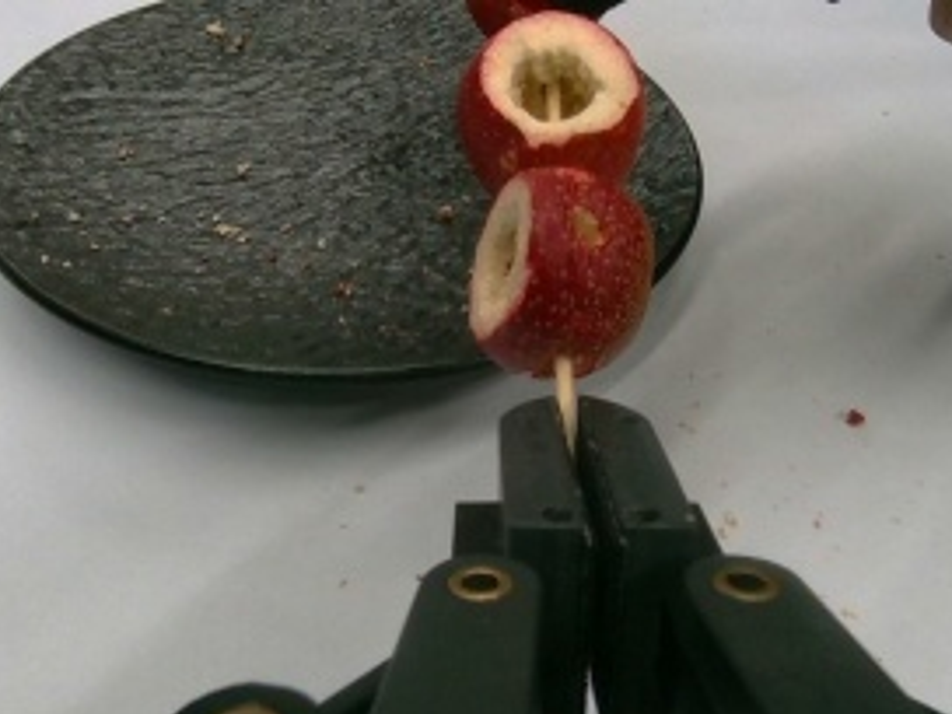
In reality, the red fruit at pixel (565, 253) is 23 mm wide.
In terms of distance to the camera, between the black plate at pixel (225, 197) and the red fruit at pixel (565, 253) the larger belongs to the black plate.
